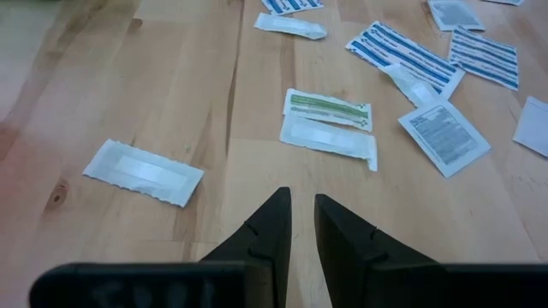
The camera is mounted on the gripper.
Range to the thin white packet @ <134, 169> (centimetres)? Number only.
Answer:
15.2
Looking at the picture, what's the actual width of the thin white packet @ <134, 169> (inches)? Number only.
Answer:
0.9
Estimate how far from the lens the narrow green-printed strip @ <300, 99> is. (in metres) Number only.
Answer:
0.192
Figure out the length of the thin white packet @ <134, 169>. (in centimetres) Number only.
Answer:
6.0
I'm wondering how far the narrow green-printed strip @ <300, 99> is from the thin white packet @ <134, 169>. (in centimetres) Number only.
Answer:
11.3
